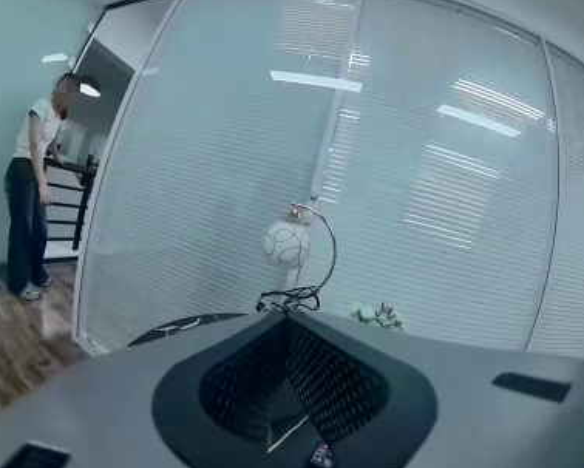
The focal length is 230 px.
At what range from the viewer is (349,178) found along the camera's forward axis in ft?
2.798

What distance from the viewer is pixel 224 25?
89.4cm

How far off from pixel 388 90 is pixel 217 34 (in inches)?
35.56

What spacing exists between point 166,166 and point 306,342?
1.092 m

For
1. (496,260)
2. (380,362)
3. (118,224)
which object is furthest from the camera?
(118,224)

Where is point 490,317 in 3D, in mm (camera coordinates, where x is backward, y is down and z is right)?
(-789, 366, 809)

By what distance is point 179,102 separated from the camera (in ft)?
3.073

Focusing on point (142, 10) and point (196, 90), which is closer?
point (196, 90)

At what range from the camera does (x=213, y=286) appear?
0.938 m

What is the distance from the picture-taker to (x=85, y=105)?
1321 mm

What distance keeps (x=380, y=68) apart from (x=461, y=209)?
673 millimetres

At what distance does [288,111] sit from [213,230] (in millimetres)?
581

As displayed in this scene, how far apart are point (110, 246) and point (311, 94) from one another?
1214 mm

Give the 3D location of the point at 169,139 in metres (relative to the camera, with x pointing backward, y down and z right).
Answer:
(-0.949, -0.430, -0.576)

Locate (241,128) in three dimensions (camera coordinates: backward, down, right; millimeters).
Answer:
(-899, -439, -211)

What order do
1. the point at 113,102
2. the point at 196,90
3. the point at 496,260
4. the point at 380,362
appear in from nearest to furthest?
the point at 380,362, the point at 496,260, the point at 196,90, the point at 113,102

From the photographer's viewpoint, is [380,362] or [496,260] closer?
[380,362]

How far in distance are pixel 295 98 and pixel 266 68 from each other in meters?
0.213

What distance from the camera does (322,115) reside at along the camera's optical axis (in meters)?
0.853

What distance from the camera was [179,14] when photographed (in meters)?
0.929

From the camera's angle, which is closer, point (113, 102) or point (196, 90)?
point (196, 90)

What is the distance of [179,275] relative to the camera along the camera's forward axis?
3.145 feet

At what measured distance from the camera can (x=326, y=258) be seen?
876 millimetres
